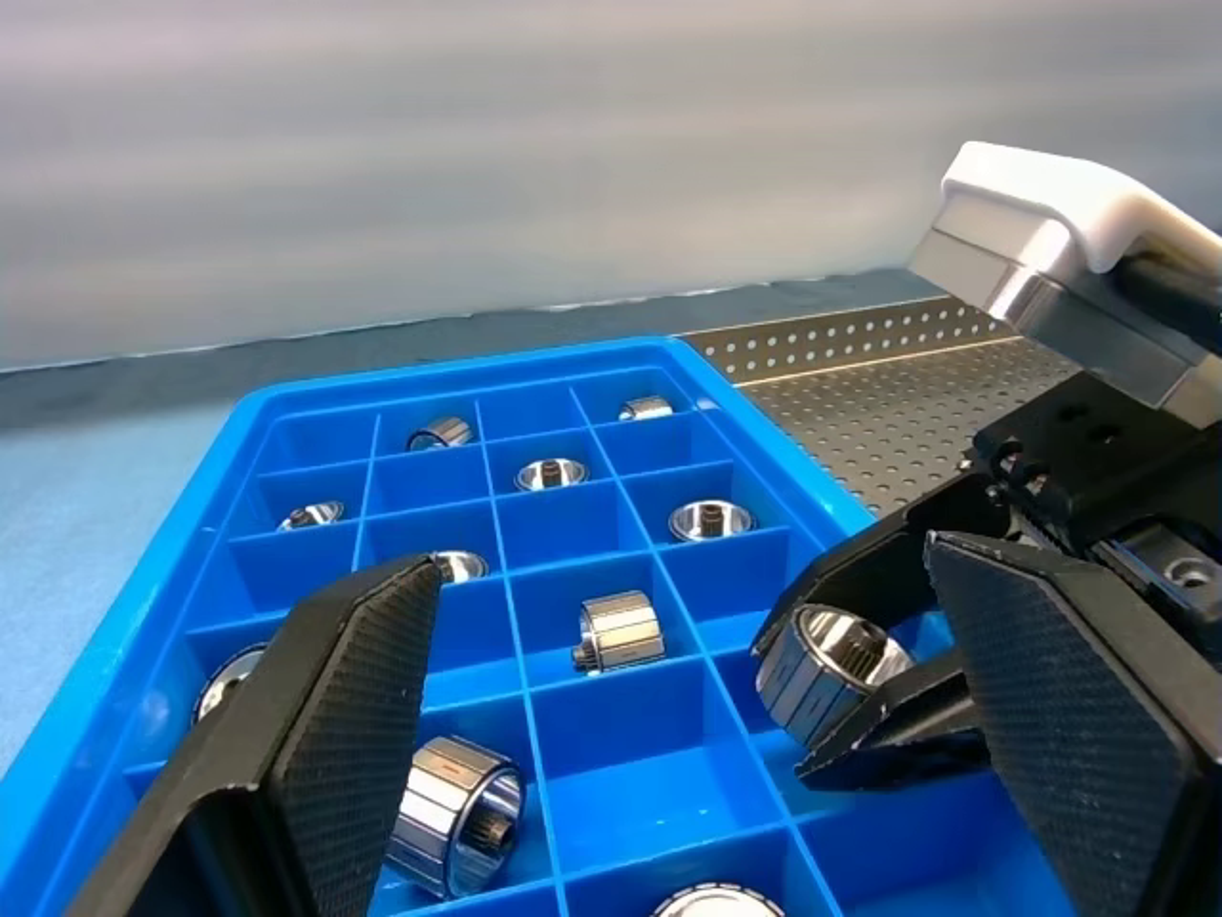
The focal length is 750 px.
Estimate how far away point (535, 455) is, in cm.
34.6
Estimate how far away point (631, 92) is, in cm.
59.0
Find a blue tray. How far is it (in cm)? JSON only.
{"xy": [663, 788], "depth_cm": 21.4}
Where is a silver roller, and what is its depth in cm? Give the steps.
Position in the image: (829, 658)
Endpoints: (767, 709), (871, 624)
Apparent size = √((871 - 767)² + (709 - 624)²) = 134 px
Physical size ≈ 3.3 cm
Distance = focal length · physical size / apparent size = 750 · 3.3 / 134 = 18.5 cm
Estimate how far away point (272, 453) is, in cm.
34.1
